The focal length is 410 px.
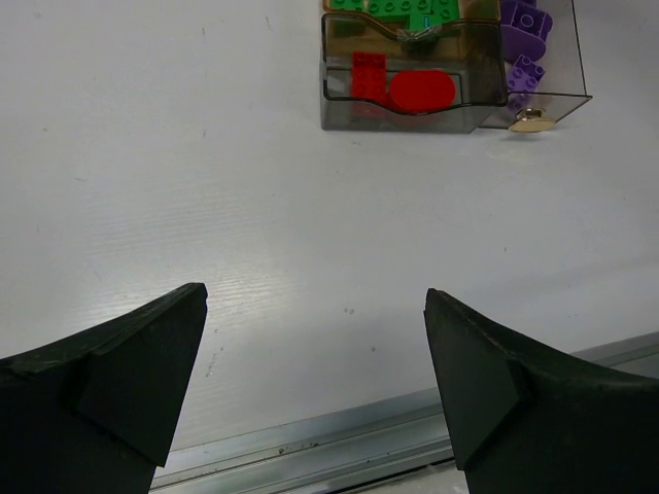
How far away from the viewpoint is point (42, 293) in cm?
33.6

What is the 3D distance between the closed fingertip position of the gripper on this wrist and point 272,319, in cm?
21.5

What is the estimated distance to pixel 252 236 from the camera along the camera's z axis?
0.364m

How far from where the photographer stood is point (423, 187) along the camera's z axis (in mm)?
391

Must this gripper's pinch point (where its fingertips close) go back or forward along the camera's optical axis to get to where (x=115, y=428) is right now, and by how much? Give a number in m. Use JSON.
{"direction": "back", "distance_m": 0.061}

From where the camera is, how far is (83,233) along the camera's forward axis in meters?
0.348

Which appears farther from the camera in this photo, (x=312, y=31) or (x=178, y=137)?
(x=312, y=31)

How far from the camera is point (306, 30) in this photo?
0.403 meters

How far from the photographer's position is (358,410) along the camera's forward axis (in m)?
0.353

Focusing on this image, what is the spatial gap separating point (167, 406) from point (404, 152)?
0.333 metres

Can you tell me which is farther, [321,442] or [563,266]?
[563,266]

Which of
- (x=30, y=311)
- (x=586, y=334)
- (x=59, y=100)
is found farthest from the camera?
(x=586, y=334)

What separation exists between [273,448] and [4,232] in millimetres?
294

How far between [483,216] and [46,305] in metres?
0.399

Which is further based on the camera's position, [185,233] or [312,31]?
[312,31]

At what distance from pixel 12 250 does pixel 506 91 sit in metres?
0.448

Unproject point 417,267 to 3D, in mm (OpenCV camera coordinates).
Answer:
(82, 15, 378)

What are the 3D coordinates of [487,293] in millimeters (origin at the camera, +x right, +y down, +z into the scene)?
(149, 41, 382)

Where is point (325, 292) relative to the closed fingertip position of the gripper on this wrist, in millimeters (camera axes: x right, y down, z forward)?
(3, 21, 215)

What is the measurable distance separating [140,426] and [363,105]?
30.8 centimetres

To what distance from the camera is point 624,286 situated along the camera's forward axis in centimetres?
39.9

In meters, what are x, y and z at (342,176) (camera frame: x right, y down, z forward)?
(0.012, -0.070, 0.383)

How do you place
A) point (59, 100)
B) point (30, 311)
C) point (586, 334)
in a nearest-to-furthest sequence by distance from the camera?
point (30, 311)
point (59, 100)
point (586, 334)

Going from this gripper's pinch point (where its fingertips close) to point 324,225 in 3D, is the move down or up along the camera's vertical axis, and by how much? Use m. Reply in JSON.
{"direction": "up", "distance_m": 0.040}

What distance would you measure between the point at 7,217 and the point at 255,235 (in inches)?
8.30

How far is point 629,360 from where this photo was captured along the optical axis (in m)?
0.392

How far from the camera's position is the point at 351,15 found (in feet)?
1.245
